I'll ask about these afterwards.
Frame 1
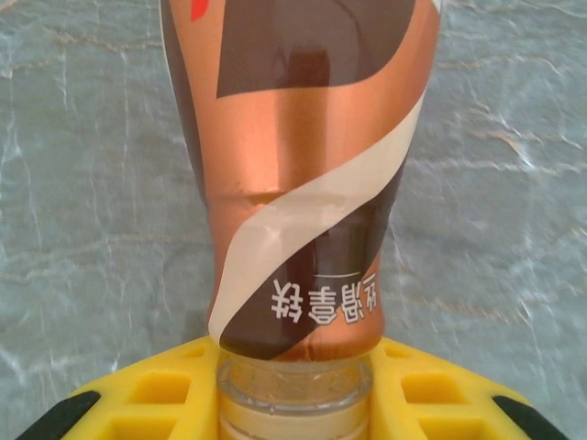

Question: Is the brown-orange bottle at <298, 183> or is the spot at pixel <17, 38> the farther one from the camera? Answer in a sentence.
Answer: The spot at pixel <17, 38> is further away.

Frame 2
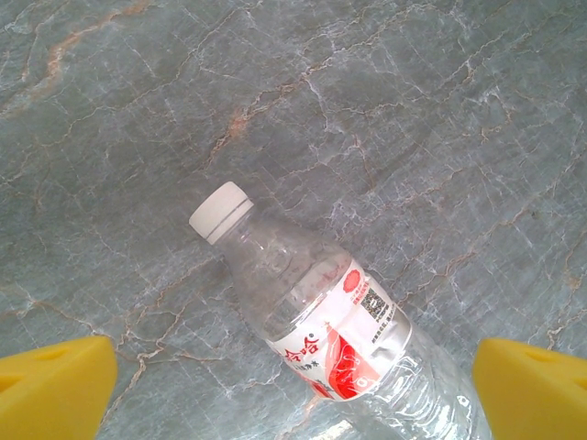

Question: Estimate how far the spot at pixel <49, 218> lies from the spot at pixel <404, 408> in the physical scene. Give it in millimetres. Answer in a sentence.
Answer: It's about 213 mm.

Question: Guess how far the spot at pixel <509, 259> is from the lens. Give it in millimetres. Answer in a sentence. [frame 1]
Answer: Its depth is about 108 mm.

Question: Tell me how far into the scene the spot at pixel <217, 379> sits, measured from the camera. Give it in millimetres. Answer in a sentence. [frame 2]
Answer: The camera is 210 mm from the spot at pixel <217, 379>.

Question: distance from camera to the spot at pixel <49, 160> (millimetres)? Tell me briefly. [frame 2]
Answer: Around 205 mm.

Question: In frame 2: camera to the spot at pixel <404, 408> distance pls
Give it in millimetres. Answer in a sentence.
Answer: Its depth is about 171 mm.

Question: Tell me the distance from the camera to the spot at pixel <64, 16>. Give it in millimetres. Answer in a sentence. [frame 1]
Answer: It's about 110 mm away.

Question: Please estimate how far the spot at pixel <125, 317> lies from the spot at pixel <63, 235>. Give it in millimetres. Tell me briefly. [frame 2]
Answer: Somewhere around 58 mm.

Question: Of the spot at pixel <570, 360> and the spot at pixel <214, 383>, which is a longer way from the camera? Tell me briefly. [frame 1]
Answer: the spot at pixel <570, 360>

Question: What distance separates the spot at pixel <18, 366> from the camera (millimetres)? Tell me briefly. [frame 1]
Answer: 101 mm or so.

